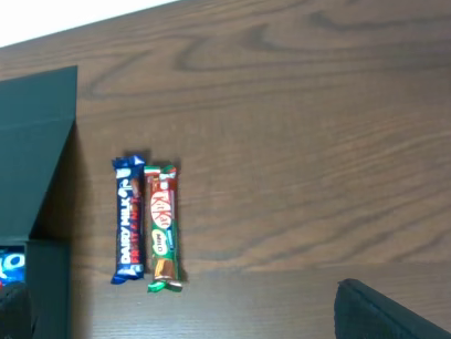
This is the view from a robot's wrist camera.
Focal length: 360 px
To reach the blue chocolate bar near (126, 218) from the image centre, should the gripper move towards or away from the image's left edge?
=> towards
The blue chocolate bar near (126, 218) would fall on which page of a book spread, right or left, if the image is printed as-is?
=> left
